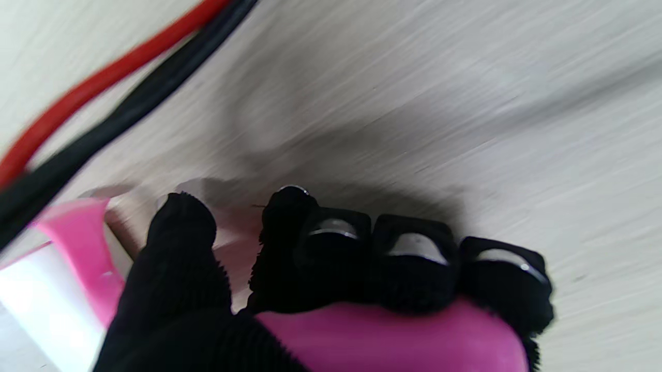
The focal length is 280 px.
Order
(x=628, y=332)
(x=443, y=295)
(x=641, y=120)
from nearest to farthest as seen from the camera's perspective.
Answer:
(x=443, y=295) → (x=641, y=120) → (x=628, y=332)

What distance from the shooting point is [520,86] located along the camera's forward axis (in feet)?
0.29

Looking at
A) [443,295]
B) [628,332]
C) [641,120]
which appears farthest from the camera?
[628,332]

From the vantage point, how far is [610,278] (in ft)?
0.33

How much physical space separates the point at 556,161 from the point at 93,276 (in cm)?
16.8

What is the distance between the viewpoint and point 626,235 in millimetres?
95

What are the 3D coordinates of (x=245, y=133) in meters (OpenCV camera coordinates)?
(-0.030, -0.023, 0.110)

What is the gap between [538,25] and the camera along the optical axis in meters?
0.08

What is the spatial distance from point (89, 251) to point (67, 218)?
0.048ft

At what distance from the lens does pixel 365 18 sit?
0.09 m

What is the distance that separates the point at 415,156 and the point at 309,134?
39 mm

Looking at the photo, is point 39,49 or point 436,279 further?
point 39,49

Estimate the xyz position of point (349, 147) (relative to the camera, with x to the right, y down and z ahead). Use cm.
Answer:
(1.0, -1.7, 10.4)

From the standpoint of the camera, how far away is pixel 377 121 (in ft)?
0.33

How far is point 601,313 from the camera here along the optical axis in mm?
104

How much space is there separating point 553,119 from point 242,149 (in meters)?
0.11

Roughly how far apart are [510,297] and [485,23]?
0.257 ft

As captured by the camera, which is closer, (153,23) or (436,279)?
(436,279)

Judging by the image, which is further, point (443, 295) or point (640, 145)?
point (640, 145)

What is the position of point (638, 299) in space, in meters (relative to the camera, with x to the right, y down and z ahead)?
(0.115, 0.039, 0.100)

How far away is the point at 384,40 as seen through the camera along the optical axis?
0.09m

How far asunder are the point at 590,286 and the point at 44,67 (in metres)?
0.24

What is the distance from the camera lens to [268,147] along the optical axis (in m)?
0.11
